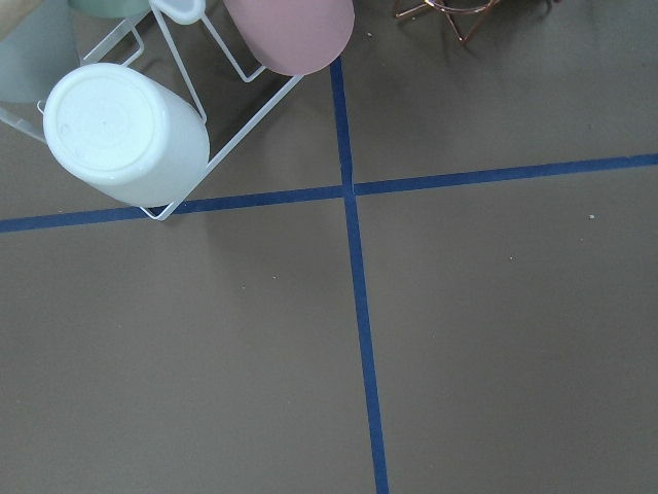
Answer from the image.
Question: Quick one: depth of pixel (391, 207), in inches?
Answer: 15.4 in.

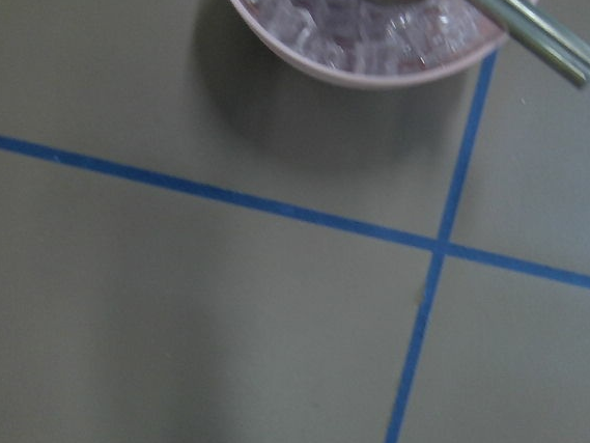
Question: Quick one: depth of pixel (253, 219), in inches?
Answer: 13.9 in.

